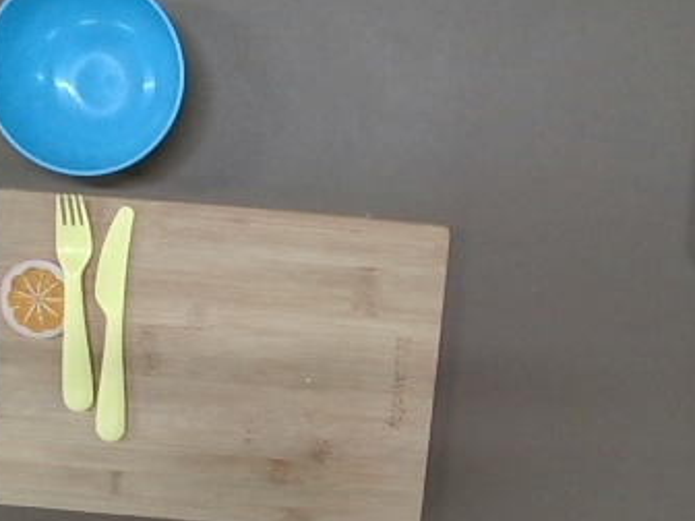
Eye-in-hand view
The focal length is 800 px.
**Question:** Give a pixel on a cutting board, and its distance along the optical axis in mm.
**Answer:** (214, 364), 589 mm

